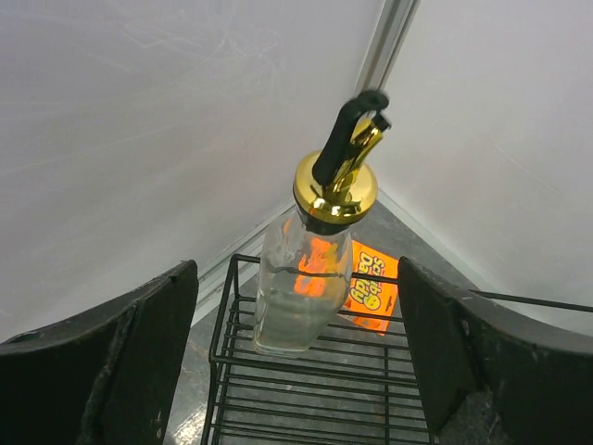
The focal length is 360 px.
Estimate the distance between the camera and the gold-capped bottle.
Maybe 20.6 centimeters.
Is the gripper's aim off the gold-capped bottle by no more than 2.8 centimeters? (yes/no)
No.
